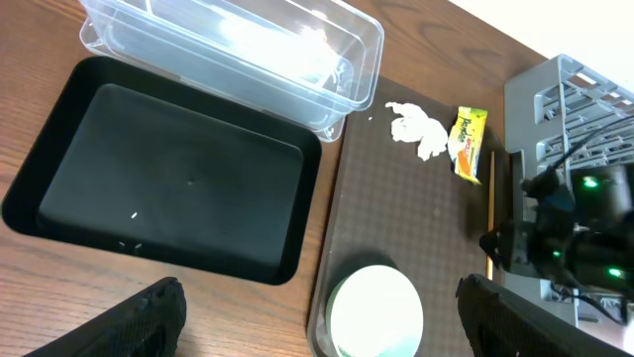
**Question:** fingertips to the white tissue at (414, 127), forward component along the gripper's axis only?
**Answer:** 40.9 centimetres

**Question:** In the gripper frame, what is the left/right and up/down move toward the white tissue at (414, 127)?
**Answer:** right: 14.6 centimetres; down: 7.5 centimetres

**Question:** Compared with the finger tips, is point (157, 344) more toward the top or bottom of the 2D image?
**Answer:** bottom

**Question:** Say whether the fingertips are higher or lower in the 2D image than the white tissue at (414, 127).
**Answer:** lower

